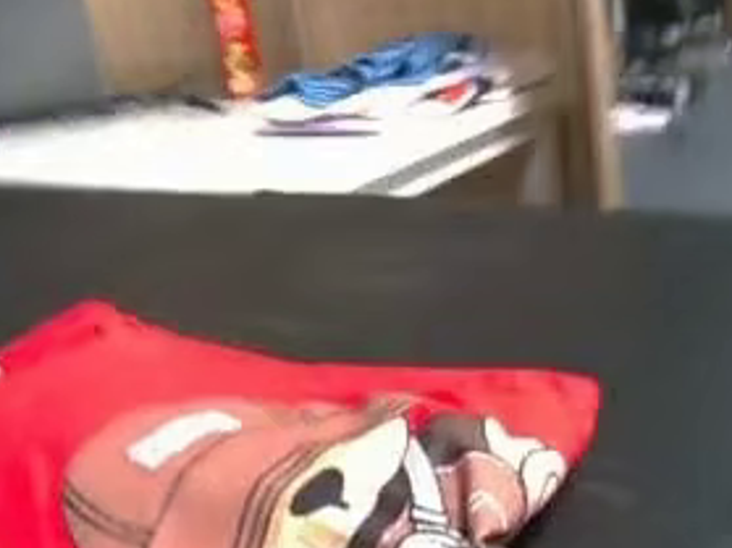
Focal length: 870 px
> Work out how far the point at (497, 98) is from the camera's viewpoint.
42.5in
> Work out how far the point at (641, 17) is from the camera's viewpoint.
223.9in
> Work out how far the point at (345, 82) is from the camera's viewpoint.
43.6in
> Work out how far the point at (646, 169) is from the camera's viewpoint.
144.9in
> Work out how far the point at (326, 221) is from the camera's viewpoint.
26.1in
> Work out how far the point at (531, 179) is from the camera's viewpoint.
48.0in
